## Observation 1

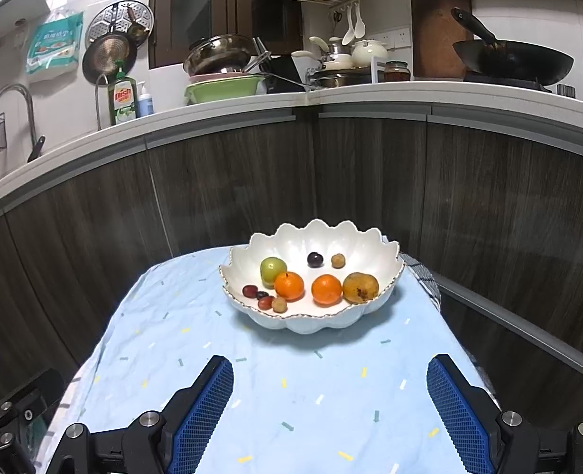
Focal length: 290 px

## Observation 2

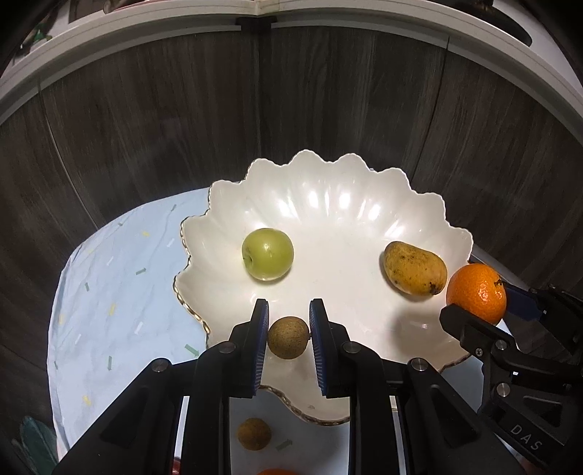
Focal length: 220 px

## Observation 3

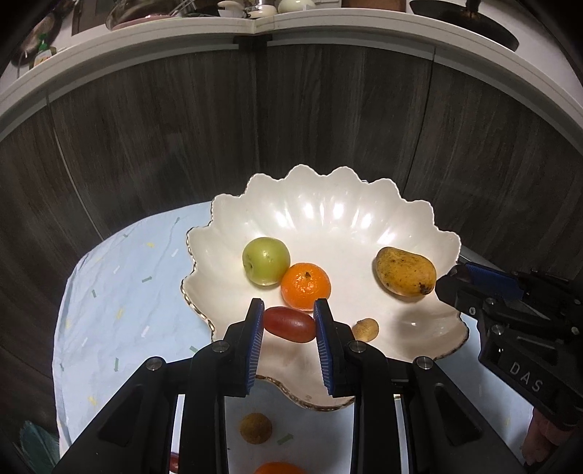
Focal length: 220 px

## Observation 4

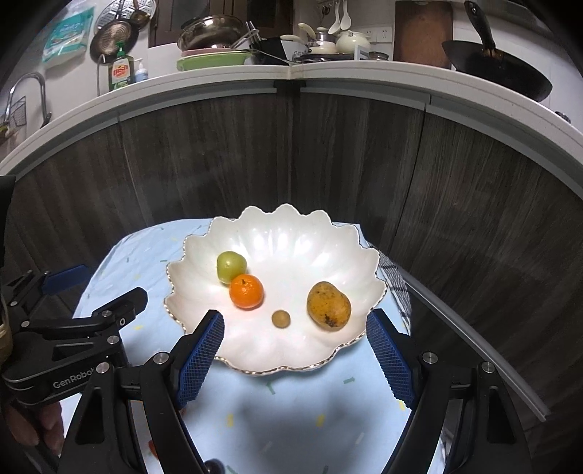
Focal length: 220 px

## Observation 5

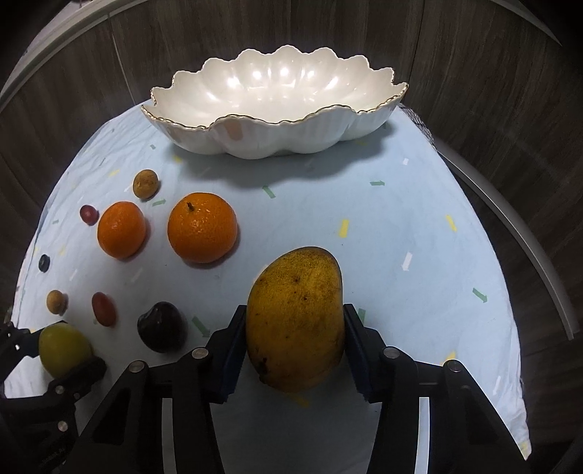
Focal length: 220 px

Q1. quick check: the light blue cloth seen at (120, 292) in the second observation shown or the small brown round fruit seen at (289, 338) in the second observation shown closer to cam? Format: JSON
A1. {"estimate": "small brown round fruit"}

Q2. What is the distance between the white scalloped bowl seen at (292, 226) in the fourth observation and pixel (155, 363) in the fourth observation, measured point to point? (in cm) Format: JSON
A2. {"estimate_cm": 33.4}

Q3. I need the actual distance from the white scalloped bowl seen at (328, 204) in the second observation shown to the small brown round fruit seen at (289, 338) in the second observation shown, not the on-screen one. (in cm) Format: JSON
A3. {"estimate_cm": 20.6}

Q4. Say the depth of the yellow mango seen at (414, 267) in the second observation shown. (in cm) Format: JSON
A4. {"estimate_cm": 18.8}

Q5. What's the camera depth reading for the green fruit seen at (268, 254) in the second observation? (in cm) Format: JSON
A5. {"estimate_cm": 19.2}

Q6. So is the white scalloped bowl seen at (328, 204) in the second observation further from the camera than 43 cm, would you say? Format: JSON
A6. {"estimate": false}

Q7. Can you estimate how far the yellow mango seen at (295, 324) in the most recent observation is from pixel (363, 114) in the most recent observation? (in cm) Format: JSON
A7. {"estimate_cm": 14.5}

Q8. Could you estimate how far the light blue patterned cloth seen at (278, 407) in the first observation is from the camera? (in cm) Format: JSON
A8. {"estimate_cm": 28.4}

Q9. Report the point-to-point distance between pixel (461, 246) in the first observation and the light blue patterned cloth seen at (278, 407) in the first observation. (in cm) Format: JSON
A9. {"estimate_cm": 43.0}

